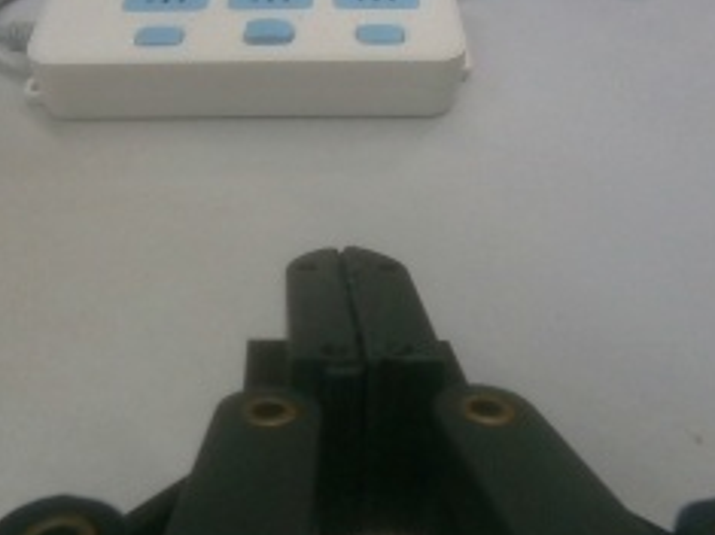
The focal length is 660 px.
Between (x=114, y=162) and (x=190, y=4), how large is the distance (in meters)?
0.071

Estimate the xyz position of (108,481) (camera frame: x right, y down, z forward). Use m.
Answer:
(-0.068, 0.059, 0.174)

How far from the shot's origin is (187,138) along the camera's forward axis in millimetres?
253

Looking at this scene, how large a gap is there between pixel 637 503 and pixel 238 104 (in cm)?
18.7

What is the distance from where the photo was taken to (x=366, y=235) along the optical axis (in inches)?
9.11

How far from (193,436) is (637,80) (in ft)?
0.764

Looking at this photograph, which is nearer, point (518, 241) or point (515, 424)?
point (515, 424)

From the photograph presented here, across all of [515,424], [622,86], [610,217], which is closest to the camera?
[515,424]

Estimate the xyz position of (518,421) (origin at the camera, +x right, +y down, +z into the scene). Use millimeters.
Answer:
(17, 16, 72)

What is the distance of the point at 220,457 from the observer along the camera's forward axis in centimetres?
6.3

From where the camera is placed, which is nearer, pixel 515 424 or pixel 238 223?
pixel 515 424

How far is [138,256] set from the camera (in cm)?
21.9

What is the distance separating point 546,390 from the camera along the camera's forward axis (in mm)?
202

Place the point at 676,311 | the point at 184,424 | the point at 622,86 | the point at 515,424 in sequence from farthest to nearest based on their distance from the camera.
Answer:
the point at 622,86 > the point at 676,311 > the point at 184,424 > the point at 515,424

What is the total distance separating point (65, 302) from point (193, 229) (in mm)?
50

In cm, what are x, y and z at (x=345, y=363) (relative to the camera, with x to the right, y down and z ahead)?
(-0.2, 1.2, 8.2)

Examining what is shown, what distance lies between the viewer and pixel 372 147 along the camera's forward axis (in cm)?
25.7

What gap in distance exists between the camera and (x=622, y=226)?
24.2 centimetres

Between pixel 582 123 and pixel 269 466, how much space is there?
0.244 metres

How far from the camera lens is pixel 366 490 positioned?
8.1cm

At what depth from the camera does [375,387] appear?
3.17 inches

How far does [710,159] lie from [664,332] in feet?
0.282
